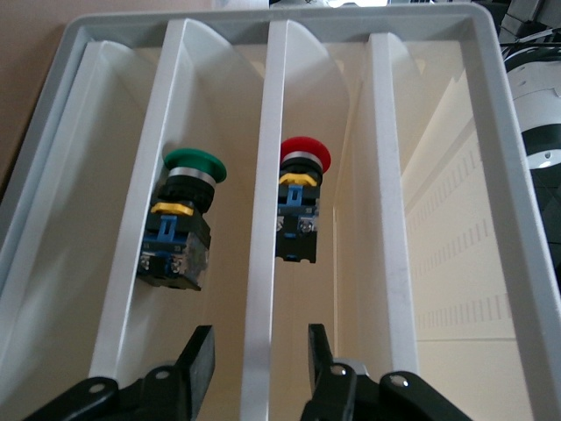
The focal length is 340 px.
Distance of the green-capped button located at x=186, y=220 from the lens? Somewhere near 18.1 centimetres.
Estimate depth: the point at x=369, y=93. Its depth is about 22.2 centimetres.
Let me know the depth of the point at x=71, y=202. Roughly 21.3 centimetres from the viewpoint.
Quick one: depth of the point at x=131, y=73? Estimated at 26.2 centimetres.
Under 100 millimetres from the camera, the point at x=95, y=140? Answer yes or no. No.
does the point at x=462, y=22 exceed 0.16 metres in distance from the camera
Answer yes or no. Yes.
